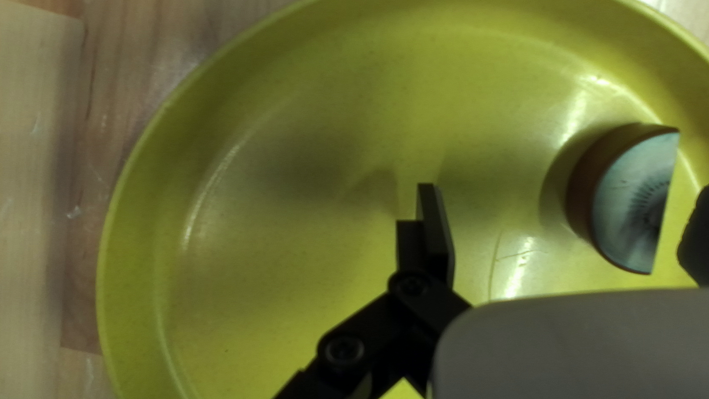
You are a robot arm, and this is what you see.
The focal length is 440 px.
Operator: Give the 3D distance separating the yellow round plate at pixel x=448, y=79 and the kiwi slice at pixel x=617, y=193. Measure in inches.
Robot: 2.7 in
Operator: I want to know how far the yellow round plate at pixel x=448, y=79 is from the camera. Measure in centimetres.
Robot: 15.5 cm
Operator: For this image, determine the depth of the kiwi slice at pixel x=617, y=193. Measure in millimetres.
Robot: 144 mm
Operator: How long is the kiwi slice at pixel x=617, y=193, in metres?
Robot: 0.047 m
